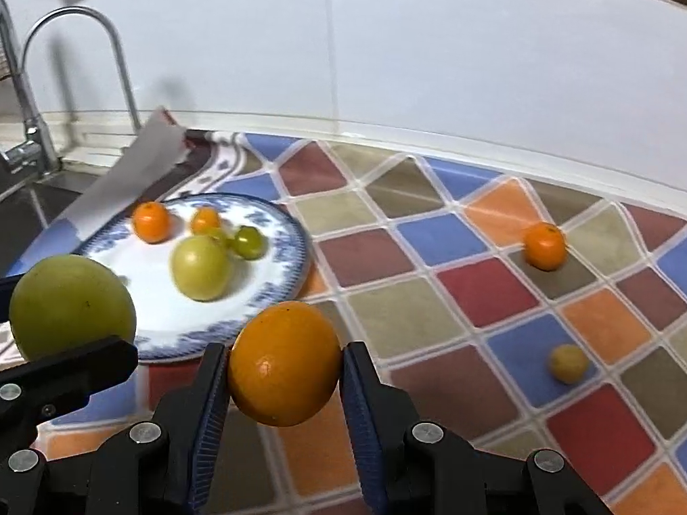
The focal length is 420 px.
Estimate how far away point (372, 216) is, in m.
0.403
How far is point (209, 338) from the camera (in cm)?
27.8
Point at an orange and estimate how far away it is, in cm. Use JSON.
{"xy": [287, 354], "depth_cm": 10.8}
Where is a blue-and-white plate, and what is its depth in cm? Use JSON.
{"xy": [175, 327], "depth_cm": 30.0}
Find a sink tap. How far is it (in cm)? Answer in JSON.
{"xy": [43, 153], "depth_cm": 61.9}
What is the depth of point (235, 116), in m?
0.521
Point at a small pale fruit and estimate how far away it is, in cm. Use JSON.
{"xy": [66, 302], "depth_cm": 13.0}
